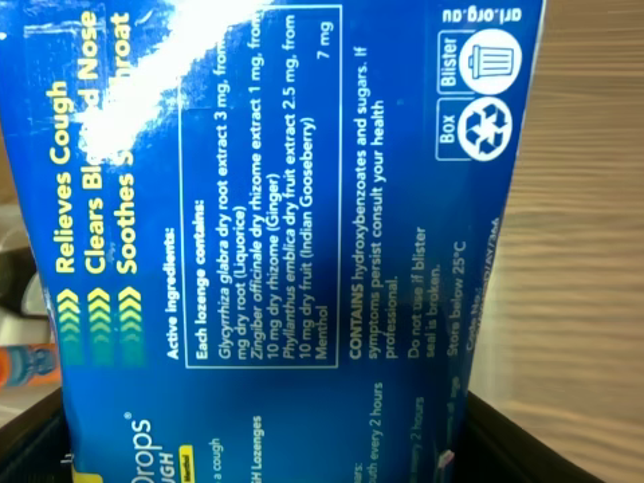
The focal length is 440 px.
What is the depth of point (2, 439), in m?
0.065
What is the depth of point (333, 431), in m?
0.070
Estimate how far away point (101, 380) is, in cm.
7.0
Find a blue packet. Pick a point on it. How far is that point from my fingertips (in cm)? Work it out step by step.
Where the fingertips would meet: at (259, 399), depth ≈ 9.5 cm
Blue packet: at (262, 145), depth ≈ 6.3 cm
Ahead = object depth - fingertip depth = 6.3 - 9.5 = -3.2 cm
Right of the fingertips ≈ 0.0 cm
Down from the fingertips ≈ -4.8 cm
Distance = √(ahead² + right² + down²) = √((-3.2)² + 0.0² + (-4.8)²) = 5.8 cm
